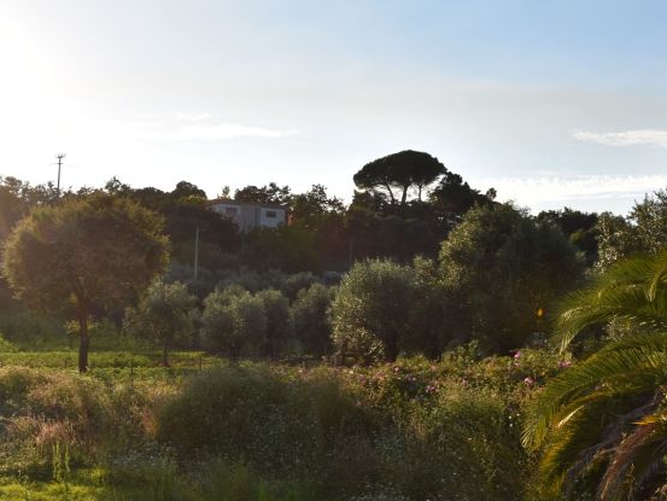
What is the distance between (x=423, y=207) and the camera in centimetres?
7455

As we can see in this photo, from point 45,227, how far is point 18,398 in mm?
9966

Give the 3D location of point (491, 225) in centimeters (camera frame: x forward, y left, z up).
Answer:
(2576, -465, 75)

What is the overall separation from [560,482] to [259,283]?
48.5 meters

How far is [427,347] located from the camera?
1131 inches

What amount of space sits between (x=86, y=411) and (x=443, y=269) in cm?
1480

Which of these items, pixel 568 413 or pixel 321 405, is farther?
pixel 321 405

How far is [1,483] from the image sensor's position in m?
11.7

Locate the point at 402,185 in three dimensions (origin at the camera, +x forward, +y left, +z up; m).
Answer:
(78.21, -6.13, 5.79)

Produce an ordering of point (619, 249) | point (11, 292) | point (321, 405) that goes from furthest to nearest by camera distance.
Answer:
point (11, 292) → point (619, 249) → point (321, 405)

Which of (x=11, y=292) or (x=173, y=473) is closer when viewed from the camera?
(x=173, y=473)

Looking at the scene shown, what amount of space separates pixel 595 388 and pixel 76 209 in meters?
19.7

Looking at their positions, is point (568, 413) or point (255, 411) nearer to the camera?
point (568, 413)

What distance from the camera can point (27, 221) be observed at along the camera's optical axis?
25.9 meters

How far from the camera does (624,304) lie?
9126mm

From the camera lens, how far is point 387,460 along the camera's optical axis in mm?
11385

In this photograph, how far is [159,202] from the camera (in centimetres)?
7428

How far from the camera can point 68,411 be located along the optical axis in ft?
50.3

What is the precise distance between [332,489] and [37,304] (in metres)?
17.4

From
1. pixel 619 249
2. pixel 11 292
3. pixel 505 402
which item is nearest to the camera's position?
pixel 505 402

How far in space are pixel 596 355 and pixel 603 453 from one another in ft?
3.86

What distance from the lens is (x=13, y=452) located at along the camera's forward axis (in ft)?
43.9

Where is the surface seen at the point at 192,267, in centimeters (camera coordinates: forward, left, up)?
(6243, 984, -118)
